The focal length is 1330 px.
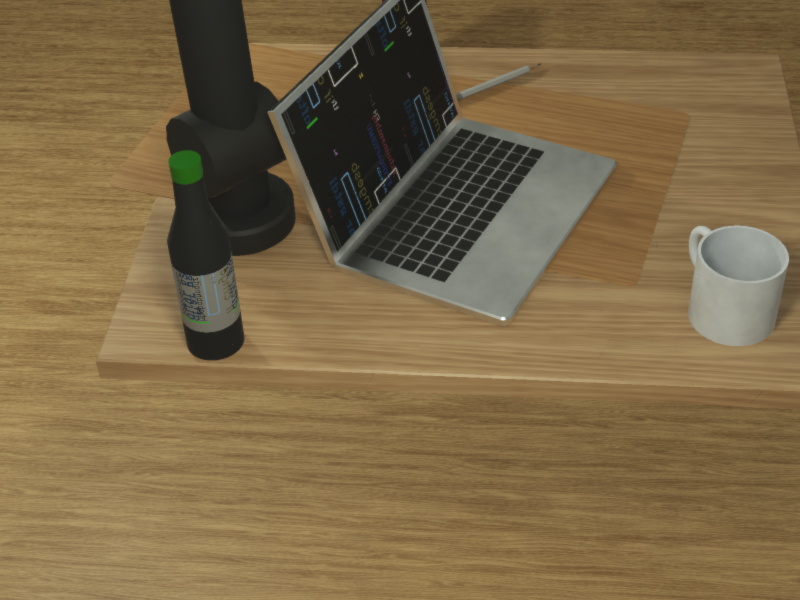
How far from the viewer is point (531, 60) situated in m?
1.763

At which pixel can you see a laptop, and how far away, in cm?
[427, 174], 156.1 cm

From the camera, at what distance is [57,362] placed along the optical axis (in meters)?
2.494

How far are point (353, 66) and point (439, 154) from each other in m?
0.184

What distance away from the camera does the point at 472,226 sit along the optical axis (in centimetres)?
148.6

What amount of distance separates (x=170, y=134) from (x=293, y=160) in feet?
0.496

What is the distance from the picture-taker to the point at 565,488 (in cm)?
223.0

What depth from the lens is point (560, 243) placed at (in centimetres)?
146.2

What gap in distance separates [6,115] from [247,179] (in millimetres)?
1861

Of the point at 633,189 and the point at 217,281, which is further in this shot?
the point at 633,189

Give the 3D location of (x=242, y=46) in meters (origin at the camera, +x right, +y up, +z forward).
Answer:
(-0.161, 0.258, 1.355)

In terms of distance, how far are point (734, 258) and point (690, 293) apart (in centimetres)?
6.1

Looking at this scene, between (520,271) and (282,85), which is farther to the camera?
(282,85)

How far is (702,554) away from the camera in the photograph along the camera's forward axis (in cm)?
212.1

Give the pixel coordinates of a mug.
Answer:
(733, 300)

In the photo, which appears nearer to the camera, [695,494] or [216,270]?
[216,270]

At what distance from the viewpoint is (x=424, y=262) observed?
144.3cm

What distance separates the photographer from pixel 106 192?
113.47 inches

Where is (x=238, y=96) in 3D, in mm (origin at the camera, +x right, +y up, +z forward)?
(-168, 211, 1378)
